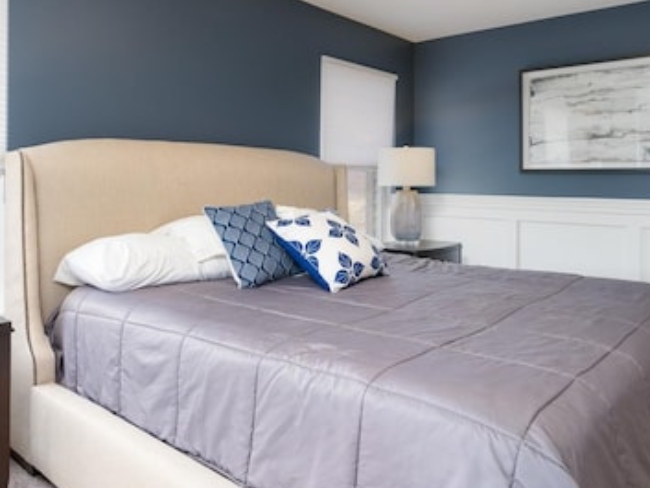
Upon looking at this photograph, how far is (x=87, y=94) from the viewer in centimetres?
269

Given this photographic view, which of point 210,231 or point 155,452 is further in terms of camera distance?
point 210,231

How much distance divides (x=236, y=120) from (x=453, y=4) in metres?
1.83

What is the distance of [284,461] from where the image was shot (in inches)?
54.7

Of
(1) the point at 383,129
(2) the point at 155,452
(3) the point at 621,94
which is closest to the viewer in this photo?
(2) the point at 155,452

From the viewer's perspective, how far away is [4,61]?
92.7 inches

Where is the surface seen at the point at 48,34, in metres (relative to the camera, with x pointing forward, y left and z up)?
(2.50, 1.32, 1.00)

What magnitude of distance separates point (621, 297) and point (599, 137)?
2296 millimetres

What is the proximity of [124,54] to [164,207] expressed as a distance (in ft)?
2.80

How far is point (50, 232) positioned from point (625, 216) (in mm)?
3732

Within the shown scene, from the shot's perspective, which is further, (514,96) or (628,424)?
(514,96)

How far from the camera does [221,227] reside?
2.45m

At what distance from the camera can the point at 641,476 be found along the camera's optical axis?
134cm

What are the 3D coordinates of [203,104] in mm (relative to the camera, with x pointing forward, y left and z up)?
(3238, 737, 850)

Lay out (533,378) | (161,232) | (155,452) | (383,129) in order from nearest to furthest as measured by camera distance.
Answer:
1. (533,378)
2. (155,452)
3. (161,232)
4. (383,129)

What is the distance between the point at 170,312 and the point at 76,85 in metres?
1.46

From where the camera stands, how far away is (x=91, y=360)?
2021 mm

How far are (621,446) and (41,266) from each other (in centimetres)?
215

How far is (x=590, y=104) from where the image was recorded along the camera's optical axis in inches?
161

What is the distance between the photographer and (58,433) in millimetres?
1990

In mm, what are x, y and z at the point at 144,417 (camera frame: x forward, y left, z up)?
(1793, 580, -549)

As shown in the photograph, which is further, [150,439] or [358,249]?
[358,249]

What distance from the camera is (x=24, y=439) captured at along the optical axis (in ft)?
7.12
